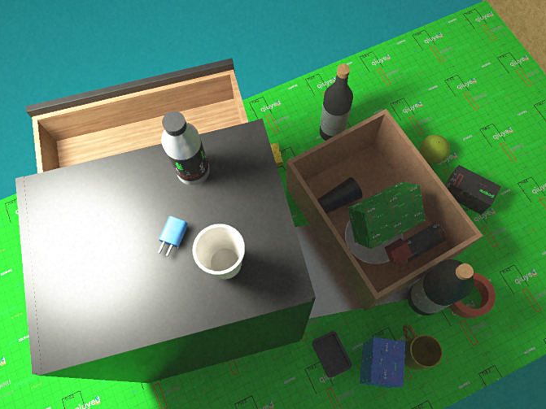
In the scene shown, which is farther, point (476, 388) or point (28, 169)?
point (28, 169)

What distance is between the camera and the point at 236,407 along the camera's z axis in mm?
1196

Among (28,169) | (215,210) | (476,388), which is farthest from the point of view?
(28,169)

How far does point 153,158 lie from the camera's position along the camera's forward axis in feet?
2.577

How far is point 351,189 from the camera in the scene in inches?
52.03

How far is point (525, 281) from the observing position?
4.233 ft

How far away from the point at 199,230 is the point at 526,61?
1.288 meters

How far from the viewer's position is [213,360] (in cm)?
112.5

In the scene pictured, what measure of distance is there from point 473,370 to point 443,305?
23.4cm

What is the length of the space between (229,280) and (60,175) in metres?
0.321

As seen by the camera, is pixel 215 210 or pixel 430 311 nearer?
pixel 215 210

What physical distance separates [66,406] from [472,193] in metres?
1.158

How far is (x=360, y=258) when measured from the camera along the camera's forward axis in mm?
1276

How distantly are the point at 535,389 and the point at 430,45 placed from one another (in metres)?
1.303

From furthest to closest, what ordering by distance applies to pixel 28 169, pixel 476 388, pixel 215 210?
pixel 28 169 > pixel 476 388 > pixel 215 210

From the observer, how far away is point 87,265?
0.725 m

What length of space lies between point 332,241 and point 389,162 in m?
0.336

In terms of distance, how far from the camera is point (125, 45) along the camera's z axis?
2.421 metres

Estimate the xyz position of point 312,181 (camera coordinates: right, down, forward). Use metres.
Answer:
(0.111, -0.065, 1.401)

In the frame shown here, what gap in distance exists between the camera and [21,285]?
131.4 cm

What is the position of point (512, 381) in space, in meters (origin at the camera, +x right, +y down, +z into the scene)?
(0.888, 0.658, 1.836)

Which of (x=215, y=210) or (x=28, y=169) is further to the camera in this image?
(x=28, y=169)

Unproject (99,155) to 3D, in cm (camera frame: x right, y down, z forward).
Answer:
(-32.2, -9.1, 91.5)
